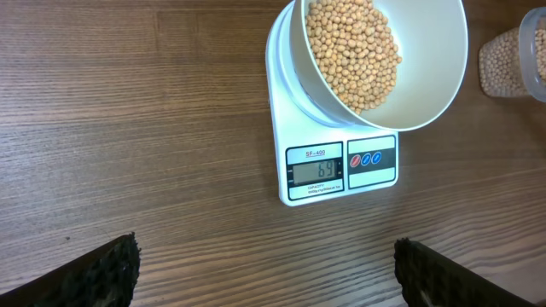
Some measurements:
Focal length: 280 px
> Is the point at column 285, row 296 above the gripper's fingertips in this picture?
no
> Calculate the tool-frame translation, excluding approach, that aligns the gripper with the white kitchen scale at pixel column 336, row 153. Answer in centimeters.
right by 6.7 cm; down by 5.7 cm
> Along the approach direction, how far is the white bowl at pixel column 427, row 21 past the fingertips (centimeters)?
22.8 cm
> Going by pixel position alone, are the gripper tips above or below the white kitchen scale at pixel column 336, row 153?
below
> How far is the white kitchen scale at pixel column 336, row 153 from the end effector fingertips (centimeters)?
21.4 cm
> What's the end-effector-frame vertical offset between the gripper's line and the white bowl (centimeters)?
up by 7.1 cm
